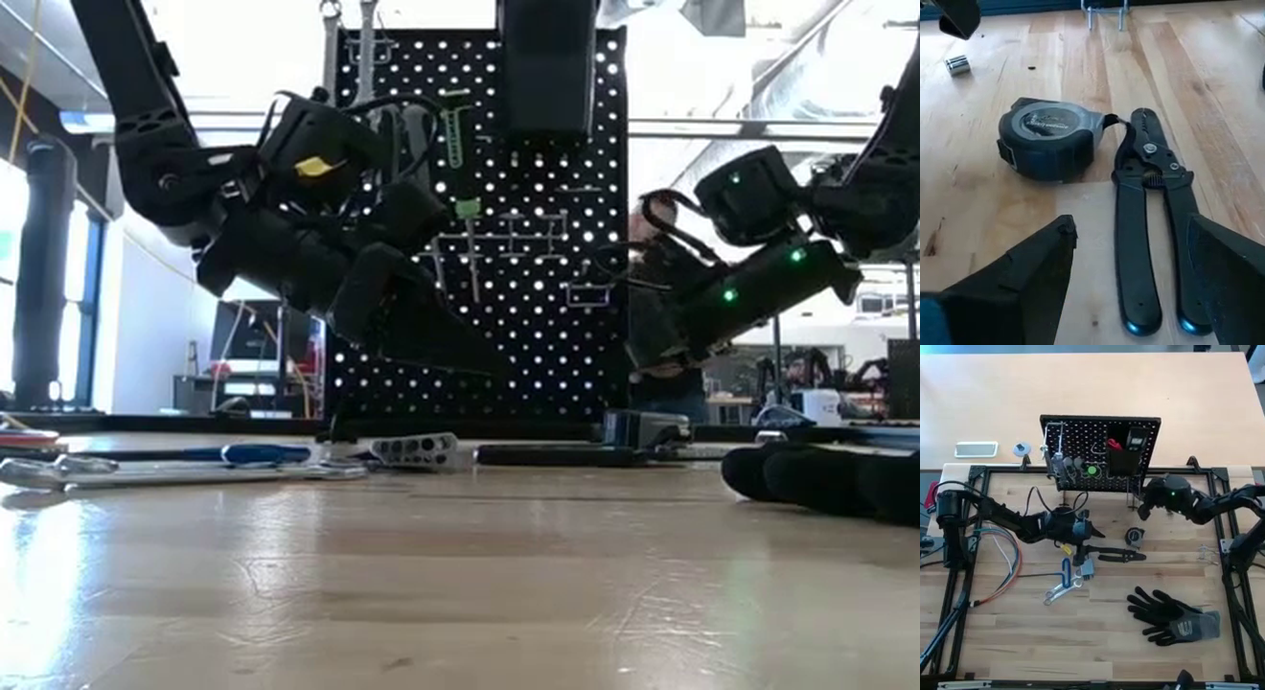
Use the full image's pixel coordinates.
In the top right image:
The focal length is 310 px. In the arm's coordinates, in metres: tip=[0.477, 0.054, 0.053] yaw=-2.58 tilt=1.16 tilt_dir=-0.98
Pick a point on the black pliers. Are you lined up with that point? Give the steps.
Black pliers: at (1132, 227)
Spot straight below the gripper: (1134, 294)
Error right in the image ~ 0.001 m
Error up in the image ~ 0.037 m
Image right, in the arm's axes = (cos(yaw), sin(yaw)) = (cos(-2.58), sin(-2.58)) = (-0.846, -0.533)
Image up, in the arm's axes = (-sin(yaw), cos(yaw)) = (0.533, -0.846)
Move = error right * image right + error up * image up = 0.001 * (-0.846, -0.533) + 0.037 * (0.533, -0.846) = (0.019, -0.032) m
Goal = tip + move = (0.477, 0.054) + (0.019, -0.032) = (0.496, 0.022) m
Distance to move = sqrt(0.019**2 + (-0.032)**2) = 0.037 m
Lined up (within 0.02 m)? 0.037 >= 0.02, so no
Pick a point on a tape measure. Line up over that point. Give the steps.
Tape measure: at (1048, 139)
Spot straight below the gripper: (1134, 294)
Error right in the image ~ -0.045 m
Error up in the image ~ 0.082 m
Image right, in the arm's axes = (cos(yaw), sin(yaw)) = (cos(-2.58), sin(-2.58)) = (-0.846, -0.533)
Image up, in the arm's axes = (-sin(yaw), cos(yaw)) = (0.533, -0.846)
Move = error right * image right + error up * image up = -0.045 * (-0.846, -0.533) + 0.082 * (0.533, -0.846) = (0.082, -0.045) m
Goal = tip + move = (0.477, 0.054) + (0.082, -0.045) = (0.559, 0.009) m
Distance to move = sqrt(0.082**2 + (-0.045)**2) = 0.094 m
Lined up before the move (within 0.02 m)? 0.094 >= 0.02, so no
